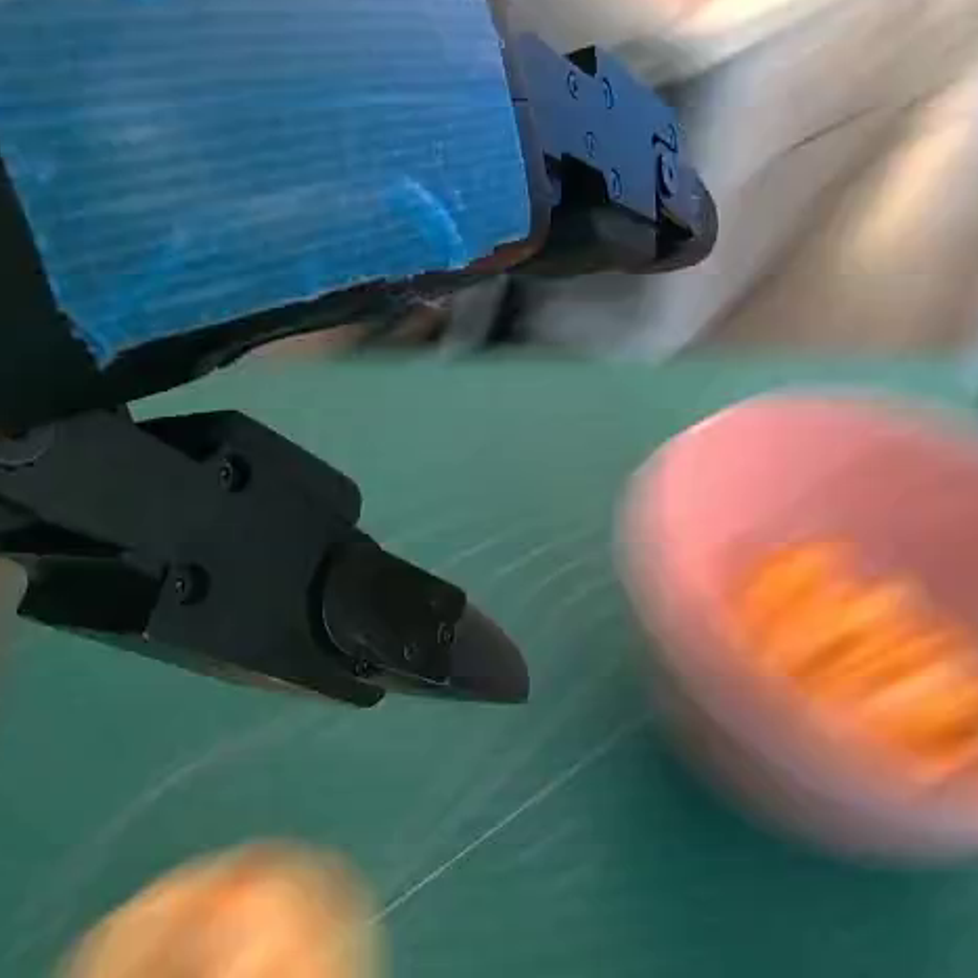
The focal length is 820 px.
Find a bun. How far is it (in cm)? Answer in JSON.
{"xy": [227, 916], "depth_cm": 23.2}
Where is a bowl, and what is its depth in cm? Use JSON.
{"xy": [909, 685], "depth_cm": 30.3}
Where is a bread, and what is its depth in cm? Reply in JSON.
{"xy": [868, 643], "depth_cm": 31.6}
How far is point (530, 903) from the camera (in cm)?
28.6
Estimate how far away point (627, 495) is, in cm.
45.8
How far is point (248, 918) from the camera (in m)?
0.23
